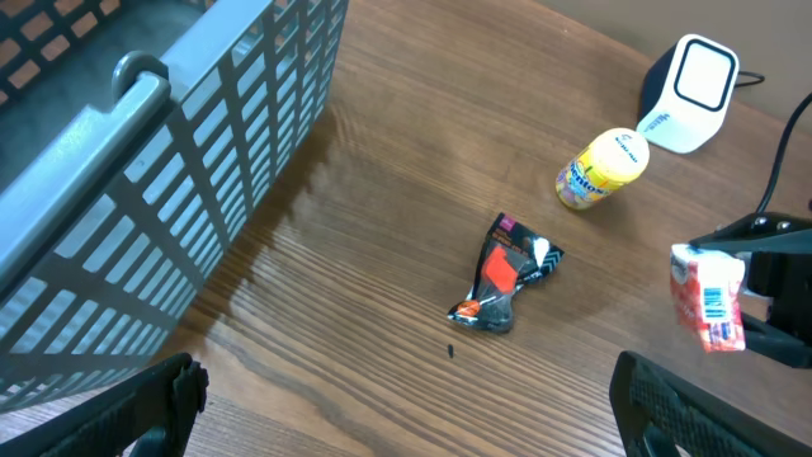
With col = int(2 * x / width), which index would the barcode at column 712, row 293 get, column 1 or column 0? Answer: Column 1
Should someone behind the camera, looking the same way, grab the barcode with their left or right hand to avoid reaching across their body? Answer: Right
